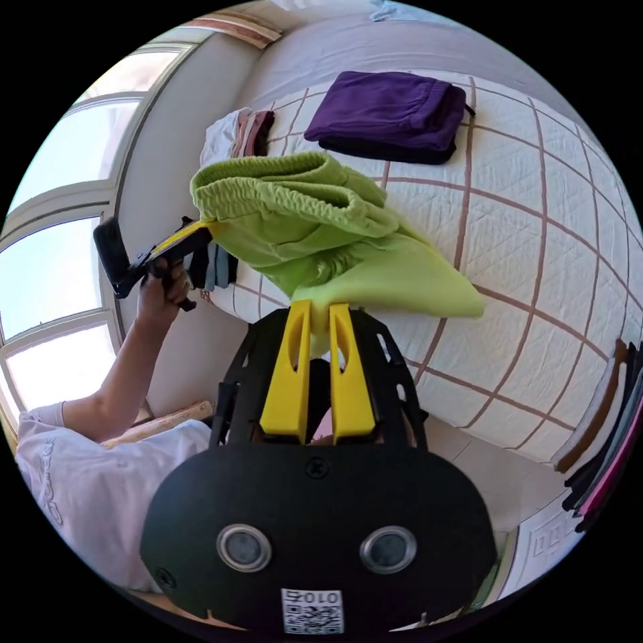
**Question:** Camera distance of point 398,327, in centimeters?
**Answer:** 31.0 cm

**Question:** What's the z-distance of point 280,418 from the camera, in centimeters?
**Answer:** 6.3 cm

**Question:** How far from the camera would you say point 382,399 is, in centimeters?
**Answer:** 6.8 cm

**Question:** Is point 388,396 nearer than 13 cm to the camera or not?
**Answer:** Yes

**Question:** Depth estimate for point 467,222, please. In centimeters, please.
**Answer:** 20.2 cm

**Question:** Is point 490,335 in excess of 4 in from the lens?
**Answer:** Yes

